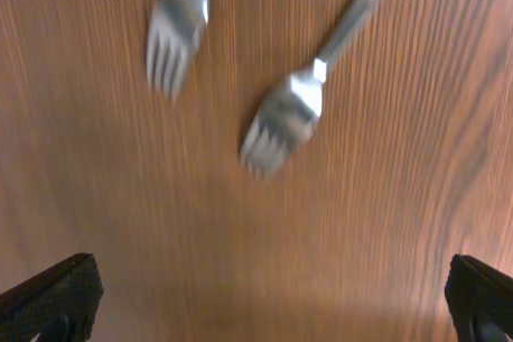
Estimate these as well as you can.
In the gripper's forward direction, the gap from the tips to the utensil at <178, 18> measures 13.3 centimetres.
For alignment with the utensil at <178, 18>, the direction of travel is left.
